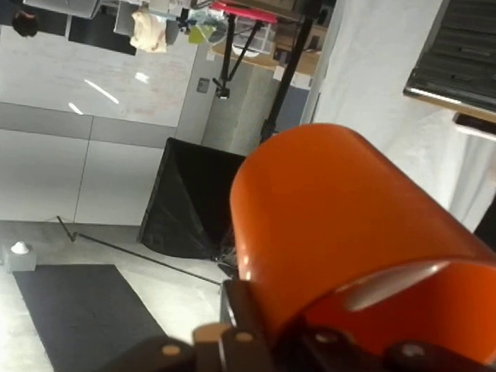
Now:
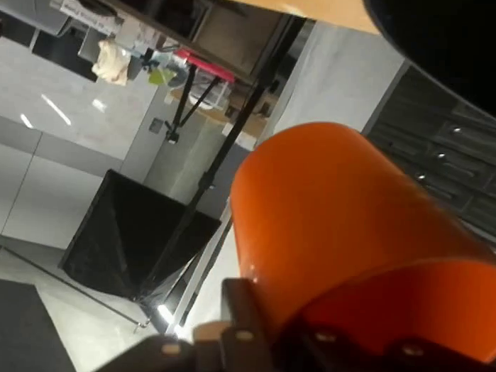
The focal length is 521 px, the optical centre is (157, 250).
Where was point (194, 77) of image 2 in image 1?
[235, 27]
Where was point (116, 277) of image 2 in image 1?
[194, 241]
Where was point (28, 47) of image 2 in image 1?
[64, 36]
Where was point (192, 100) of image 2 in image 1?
[236, 51]
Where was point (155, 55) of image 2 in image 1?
[191, 13]
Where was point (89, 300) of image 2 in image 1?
[169, 270]
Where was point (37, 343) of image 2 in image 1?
[128, 320]
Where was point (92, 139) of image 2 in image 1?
[142, 112]
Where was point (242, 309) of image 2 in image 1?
on the gripper
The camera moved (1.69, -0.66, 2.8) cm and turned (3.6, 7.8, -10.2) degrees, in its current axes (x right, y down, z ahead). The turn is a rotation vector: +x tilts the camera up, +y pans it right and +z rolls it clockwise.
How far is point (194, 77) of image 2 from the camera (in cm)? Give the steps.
Match in image 1: (235, 27)
Lens distortion: small
With the camera's turn undone = (235, 27) rotated by (-3.6, -7.8, 10.2) degrees = (197, 78)
Disparity in x = 197 − 194 = 3 px, too small to triangulate
Estimated depth ≈ 304.5 cm
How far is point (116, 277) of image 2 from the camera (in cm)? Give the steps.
Match in image 1: (194, 241)
Lens distortion: small
With the camera's turn undone = (194, 241) rotated by (-3.6, -7.8, 10.2) degrees = (121, 274)
Disparity in x = 121 − 116 = 5 px, too small to triangulate
Estimated depth ≈ 167.8 cm
